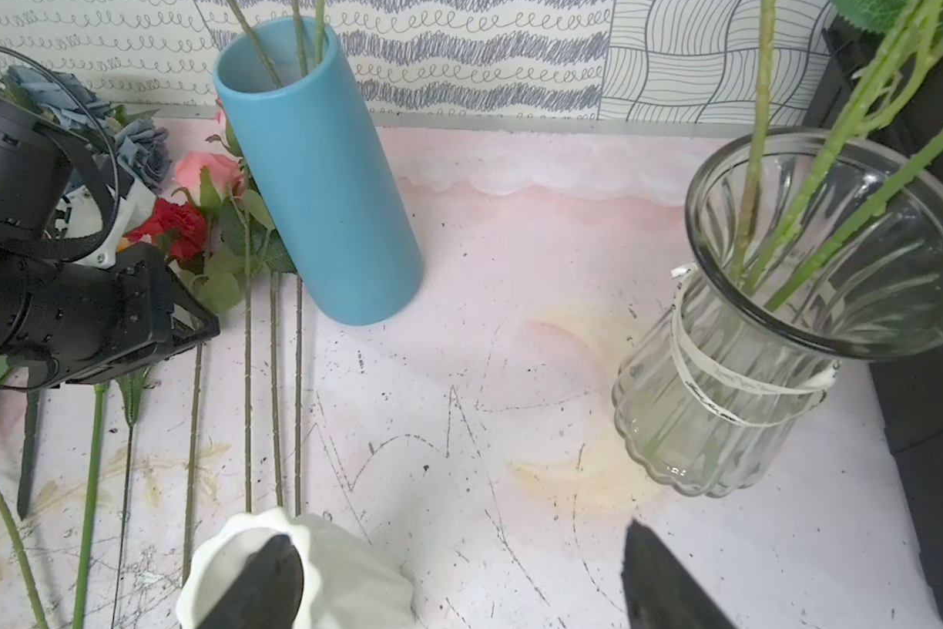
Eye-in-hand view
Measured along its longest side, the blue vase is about 21.3 centimeters.
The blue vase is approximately 7.8 centimeters in width.
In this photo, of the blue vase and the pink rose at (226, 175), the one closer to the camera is the blue vase.
